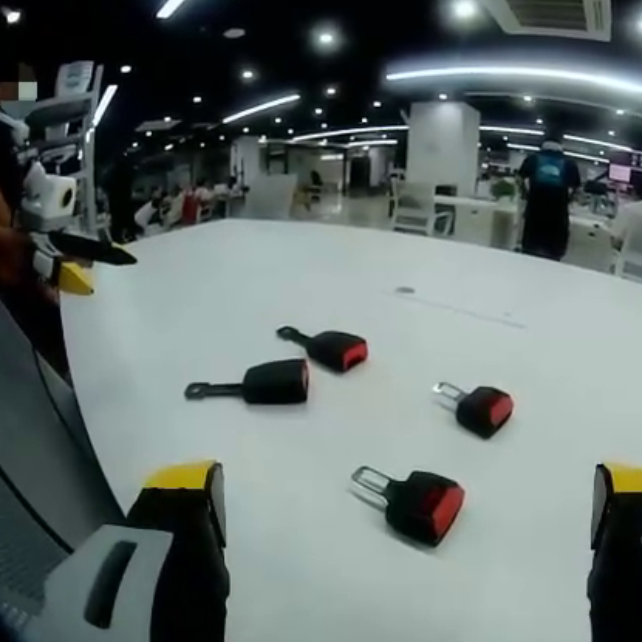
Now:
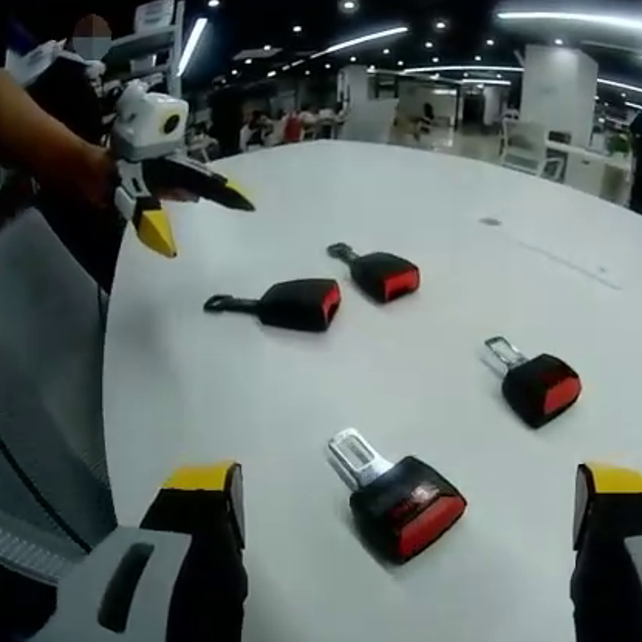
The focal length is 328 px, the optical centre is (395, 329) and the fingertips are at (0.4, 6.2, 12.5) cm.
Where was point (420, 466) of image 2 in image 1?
[425, 475]
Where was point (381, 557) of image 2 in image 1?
[420, 544]
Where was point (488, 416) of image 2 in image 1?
[452, 437]
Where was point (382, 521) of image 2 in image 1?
[416, 513]
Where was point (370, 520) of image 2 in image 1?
[407, 516]
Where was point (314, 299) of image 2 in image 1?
[292, 376]
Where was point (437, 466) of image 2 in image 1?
[435, 473]
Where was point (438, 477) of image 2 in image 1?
[442, 478]
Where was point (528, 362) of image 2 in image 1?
[469, 395]
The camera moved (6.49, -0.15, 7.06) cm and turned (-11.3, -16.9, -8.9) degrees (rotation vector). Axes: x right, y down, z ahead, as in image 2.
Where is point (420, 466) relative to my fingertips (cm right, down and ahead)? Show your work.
Match in image 1: (425, 475)
Lens distortion: small
With the camera's turn undone = (425, 475) rotated by (11.3, 16.9, 8.9) degrees = (504, 419)
Parallax in x = 504 - 420 = 84 px
Pixels from centre = 504 - 395 = 109 px
Depth = (focal length × move right - pixels from centre × move ahead) / parallax = (328 × 6.49 - 109 × 7.06) / 84 = (2128.72 - 769.54) / 84 = 1359.18 / 84 = 16.2 cm
Right of the camera ≈ 1.3 cm
Down from the camera ≈ 7.2 cm
Offset = (right, down, depth) - fingertips = (1.3, 7.2, 16.2) - (0.4, 6.2, 12.5) = (0.9, 1.0, 3.7) cm
Is that point where the fingertips would close? no
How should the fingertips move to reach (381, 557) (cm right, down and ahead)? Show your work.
Match in image 1: (420, 544)
Lens distortion: noticeable, but triangulation still works here
With the camera's turn undone = (420, 544) rotated by (11.3, 16.9, 8.9) degrees = (486, 478)
Parallax in x = 486 - 381 = 105 px
Pixels from centre = 486 - 395 = 91 px
Depth = (focal length × move right - pixels from centre × move ahead) / parallax = (328 × 6.49 - 91 × 7.06) / 105 = (2128.72 - 642.46) / 105 = 1486.26 / 105 = 14.2 cm
Right of the camera ≈ -0.8 cm
Down from the camera ≈ 12.0 cm
Offset = (right, down, depth) - fingertips = (-0.8, 12.0, 14.2) - (0.4, 6.2, 12.5) = (-1.2, 5.8, 1.7) cm
Is that point where the fingertips would close? no
